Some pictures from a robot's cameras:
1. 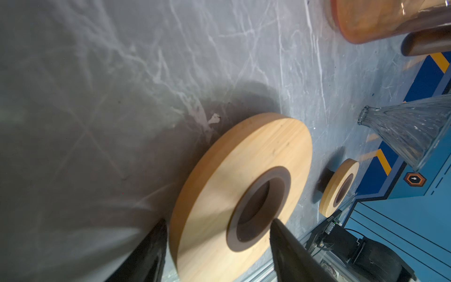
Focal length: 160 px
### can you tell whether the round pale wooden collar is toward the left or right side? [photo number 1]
Right

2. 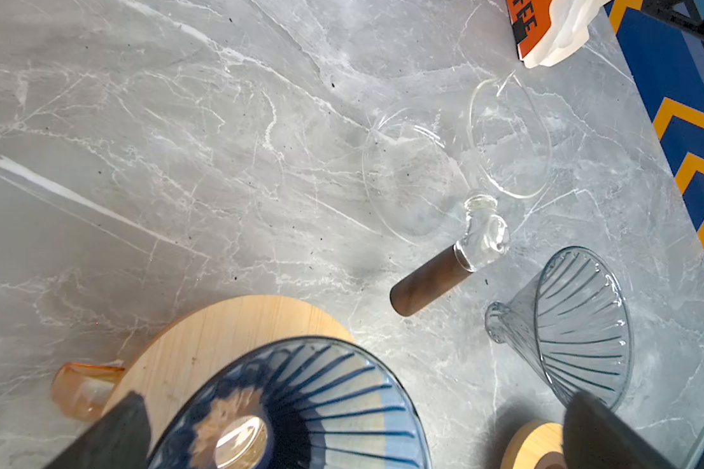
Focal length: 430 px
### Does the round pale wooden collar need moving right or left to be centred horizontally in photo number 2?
Right

